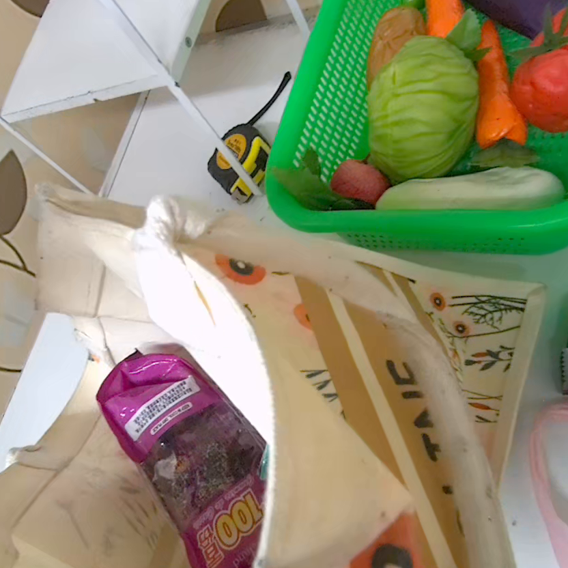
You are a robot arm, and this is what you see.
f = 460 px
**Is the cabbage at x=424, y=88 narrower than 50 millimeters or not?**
no

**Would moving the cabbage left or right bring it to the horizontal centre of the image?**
left

